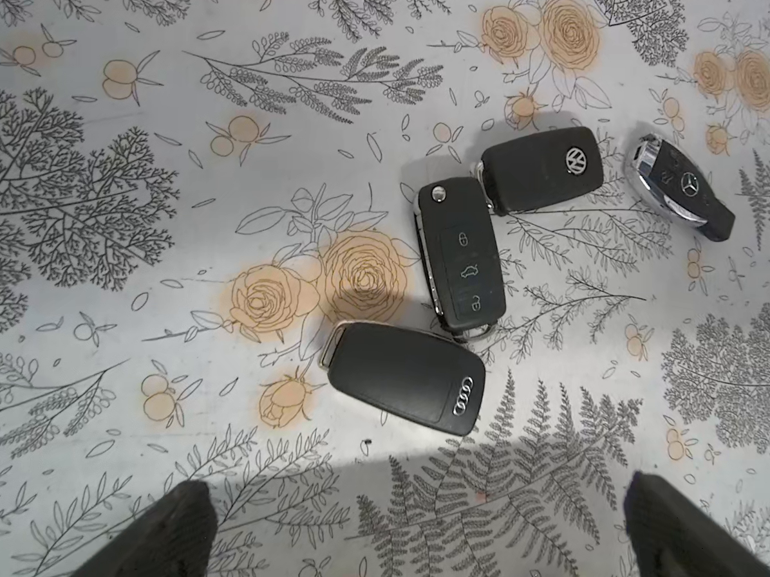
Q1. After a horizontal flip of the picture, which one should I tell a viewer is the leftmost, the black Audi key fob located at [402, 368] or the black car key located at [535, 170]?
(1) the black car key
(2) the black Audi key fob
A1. (1) the black car key

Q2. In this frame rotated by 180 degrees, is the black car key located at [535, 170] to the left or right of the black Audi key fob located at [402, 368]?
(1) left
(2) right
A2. (1) left

